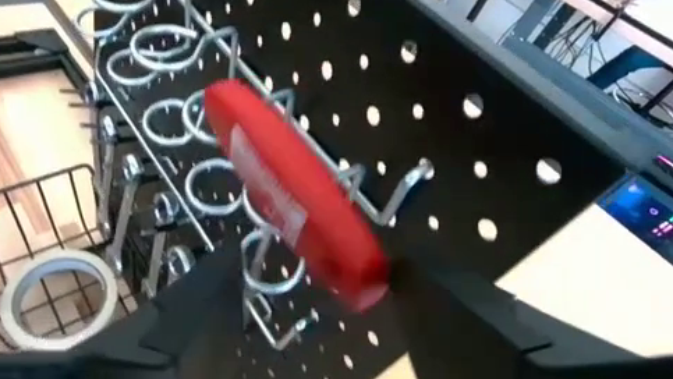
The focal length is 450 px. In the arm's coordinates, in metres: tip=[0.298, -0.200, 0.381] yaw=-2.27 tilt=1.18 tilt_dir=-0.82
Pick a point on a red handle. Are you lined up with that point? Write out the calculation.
Red handle: pixel (297, 195)
Going straight down, the gripper lands at: (321, 263)
Gap right in the image: about -0.009 m
Gap up in the image: about 0.011 m
Image right, in the arm's axes = (cos(yaw), sin(yaw)) = (cos(-2.27), sin(-2.27)) = (-0.644, -0.765)
Image up, in the arm's axes = (-sin(yaw), cos(yaw)) = (0.765, -0.644)
Move = gap right * image right + gap up * image up = -0.009 * (-0.644, -0.765) + 0.011 * (0.765, -0.644) = (0.014, 0.000) m
New position = tip + move = (0.298, -0.200) + (0.014, 0.000) = (0.312, -0.200) m
Length of the move = sqrt(0.014^2 + 0.000^2) = 0.014 m
Lined up (within 0.02 m)? 0.014 < 0.02, so yes
